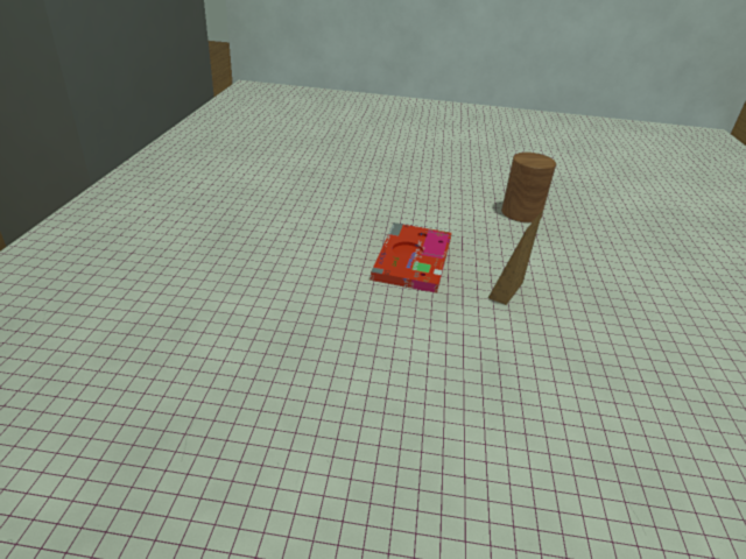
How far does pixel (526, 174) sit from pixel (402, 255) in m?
0.16 m
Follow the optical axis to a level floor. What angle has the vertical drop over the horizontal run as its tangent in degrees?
34°
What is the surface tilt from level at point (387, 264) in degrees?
0°
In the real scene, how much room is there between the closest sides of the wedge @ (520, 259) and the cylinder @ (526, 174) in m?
0.11 m
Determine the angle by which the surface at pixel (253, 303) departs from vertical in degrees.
90°
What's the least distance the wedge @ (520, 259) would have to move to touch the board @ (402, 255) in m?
0.04 m
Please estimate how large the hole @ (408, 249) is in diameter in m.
0.03 m
